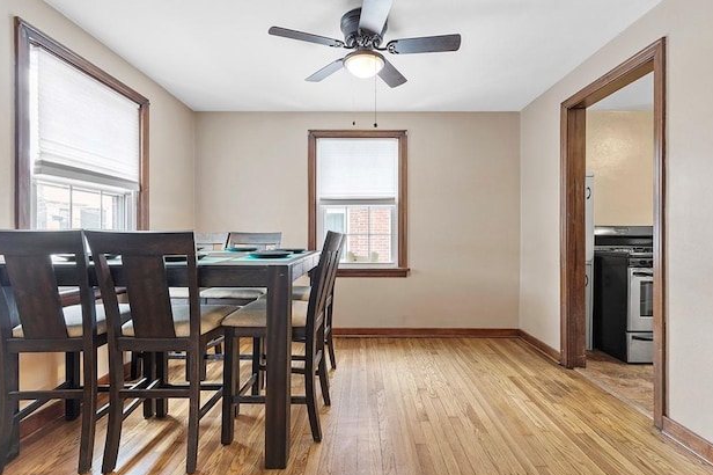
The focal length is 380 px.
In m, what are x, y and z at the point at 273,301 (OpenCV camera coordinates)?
(-0.37, 0.29, 1.73)

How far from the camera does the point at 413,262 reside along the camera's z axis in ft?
13.5

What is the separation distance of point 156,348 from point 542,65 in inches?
127

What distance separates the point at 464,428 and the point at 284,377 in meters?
1.09

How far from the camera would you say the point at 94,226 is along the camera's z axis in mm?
2802

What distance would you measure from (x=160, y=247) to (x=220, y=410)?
4.26 feet

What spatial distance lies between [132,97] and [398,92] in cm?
222

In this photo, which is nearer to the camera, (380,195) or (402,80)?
(402,80)

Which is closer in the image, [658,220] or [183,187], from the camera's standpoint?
[658,220]

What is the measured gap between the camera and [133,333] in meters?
1.75

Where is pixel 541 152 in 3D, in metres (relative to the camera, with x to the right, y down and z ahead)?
(1.75, -0.81, 3.62)

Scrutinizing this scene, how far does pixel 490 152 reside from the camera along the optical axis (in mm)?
4115

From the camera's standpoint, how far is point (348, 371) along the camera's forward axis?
9.97 feet

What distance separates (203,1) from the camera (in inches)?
87.1

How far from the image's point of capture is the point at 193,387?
67.6 inches

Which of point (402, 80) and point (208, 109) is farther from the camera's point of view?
point (208, 109)

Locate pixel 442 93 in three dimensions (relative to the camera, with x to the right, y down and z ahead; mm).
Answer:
(807, -1345, 3578)

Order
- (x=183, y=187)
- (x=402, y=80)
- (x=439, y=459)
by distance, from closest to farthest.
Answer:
(x=439, y=459) → (x=402, y=80) → (x=183, y=187)

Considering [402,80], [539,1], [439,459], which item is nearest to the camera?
[439,459]

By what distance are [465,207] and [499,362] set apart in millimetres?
1620

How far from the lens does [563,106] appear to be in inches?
126

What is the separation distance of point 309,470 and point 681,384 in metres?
1.96

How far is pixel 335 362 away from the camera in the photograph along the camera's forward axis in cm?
310
